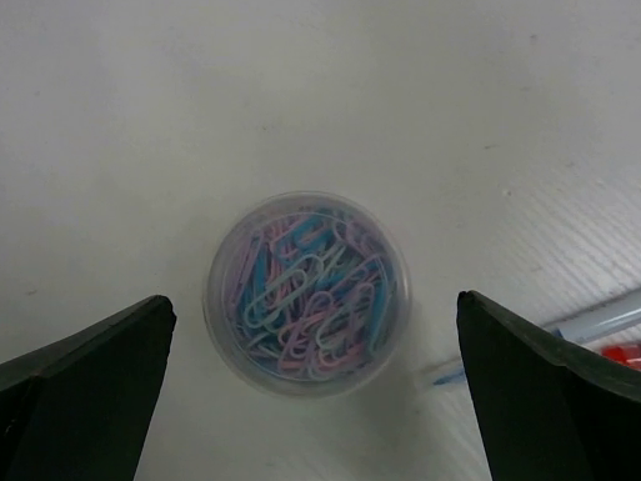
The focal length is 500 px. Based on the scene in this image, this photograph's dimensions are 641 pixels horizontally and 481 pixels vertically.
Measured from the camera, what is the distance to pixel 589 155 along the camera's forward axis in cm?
17.5

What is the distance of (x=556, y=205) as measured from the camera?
0.175 metres

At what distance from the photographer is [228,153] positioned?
196 millimetres

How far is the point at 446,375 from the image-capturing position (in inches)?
6.78

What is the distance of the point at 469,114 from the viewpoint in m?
0.183

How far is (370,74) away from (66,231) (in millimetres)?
138

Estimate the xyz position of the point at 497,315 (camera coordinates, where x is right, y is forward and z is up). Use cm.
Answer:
(4.3, 11.8, -1.8)

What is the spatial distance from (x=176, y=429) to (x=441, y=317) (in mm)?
106

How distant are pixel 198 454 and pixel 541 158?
167mm

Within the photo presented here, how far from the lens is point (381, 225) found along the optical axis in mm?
183

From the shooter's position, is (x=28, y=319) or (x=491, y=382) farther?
(x=28, y=319)

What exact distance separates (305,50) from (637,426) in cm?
17.4

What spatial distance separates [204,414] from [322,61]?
0.143m

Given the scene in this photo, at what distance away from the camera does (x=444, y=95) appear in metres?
0.186

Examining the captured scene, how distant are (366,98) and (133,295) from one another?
0.119 metres

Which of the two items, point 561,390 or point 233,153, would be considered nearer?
point 561,390

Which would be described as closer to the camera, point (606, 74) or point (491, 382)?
point (491, 382)

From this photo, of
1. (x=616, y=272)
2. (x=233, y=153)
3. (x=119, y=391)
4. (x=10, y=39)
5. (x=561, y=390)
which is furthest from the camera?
(x=10, y=39)

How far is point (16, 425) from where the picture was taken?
7.7cm

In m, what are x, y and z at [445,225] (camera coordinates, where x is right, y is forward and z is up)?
(0.046, 0.180, 0.006)

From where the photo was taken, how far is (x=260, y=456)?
17.9 centimetres

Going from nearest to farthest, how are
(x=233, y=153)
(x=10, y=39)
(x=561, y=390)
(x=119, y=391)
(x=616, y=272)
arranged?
1. (x=561, y=390)
2. (x=119, y=391)
3. (x=616, y=272)
4. (x=233, y=153)
5. (x=10, y=39)

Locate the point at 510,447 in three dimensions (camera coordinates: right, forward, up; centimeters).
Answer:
(4.1, 10.5, -4.5)
